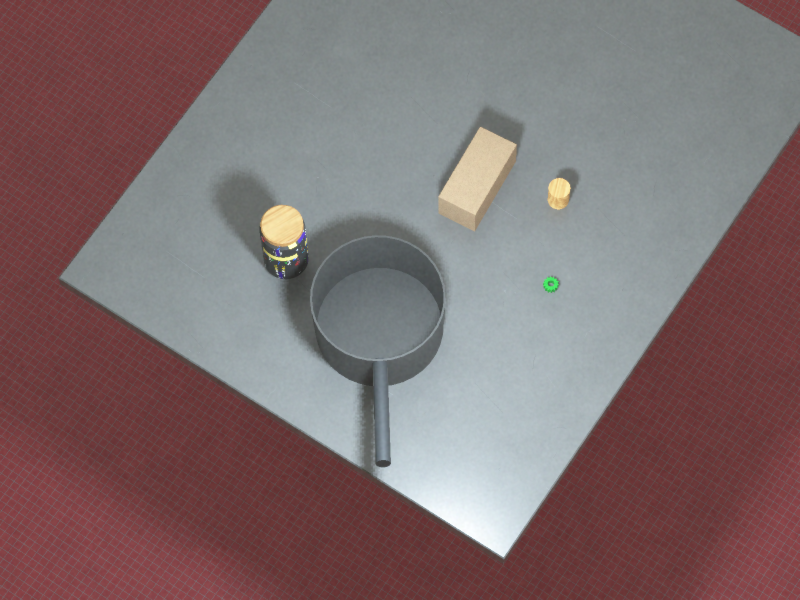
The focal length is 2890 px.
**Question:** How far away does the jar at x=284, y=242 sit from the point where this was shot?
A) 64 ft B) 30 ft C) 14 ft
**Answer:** C)

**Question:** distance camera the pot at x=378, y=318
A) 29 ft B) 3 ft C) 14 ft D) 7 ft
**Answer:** C)

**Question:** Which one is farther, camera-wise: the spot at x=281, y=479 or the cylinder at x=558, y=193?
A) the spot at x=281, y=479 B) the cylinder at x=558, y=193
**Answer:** A)

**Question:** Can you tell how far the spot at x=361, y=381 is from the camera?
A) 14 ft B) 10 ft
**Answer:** A)

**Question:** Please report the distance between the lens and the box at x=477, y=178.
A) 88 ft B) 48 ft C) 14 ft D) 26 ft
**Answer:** C)

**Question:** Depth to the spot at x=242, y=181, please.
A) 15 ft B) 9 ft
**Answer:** A)

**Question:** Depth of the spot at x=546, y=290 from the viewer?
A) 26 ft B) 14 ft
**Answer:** B)

